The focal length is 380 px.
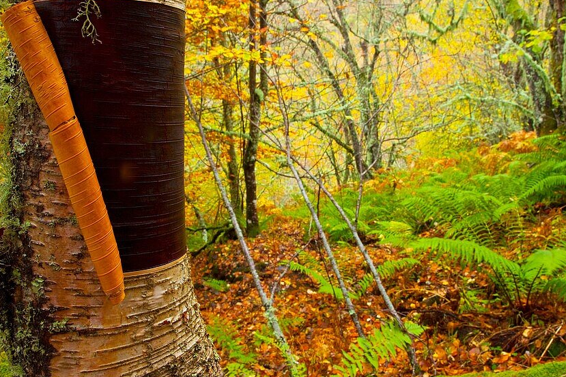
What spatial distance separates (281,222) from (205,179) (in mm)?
2551

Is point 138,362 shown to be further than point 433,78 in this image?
No

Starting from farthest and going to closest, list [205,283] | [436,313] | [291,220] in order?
[291,220] > [205,283] > [436,313]

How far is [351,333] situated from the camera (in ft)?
13.0

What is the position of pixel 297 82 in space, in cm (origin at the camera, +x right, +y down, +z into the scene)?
(40, -283, 1017)

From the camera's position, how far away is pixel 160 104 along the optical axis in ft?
3.45

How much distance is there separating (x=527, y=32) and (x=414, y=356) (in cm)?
651

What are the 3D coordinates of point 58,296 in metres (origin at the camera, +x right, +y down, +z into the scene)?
(-0.57, 0.27, 1.02)

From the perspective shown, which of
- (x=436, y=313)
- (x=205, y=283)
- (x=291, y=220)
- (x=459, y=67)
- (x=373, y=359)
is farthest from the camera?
(x=459, y=67)

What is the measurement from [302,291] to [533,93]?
5790 mm

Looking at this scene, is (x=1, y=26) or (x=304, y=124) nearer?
(x=1, y=26)

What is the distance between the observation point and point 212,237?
8875mm

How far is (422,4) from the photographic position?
1099 centimetres

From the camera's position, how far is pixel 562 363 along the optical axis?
231 cm

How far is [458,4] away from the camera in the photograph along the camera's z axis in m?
10.6

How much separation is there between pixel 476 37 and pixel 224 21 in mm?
8042

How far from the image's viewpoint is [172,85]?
1.09m

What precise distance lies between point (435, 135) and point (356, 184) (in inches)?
136

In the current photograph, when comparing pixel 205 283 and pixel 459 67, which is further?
pixel 459 67

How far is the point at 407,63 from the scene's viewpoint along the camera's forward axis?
32.0 feet

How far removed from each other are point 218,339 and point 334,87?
644cm

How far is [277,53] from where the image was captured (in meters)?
6.22

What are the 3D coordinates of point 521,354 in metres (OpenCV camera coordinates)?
(1.78, 1.23, 2.80)
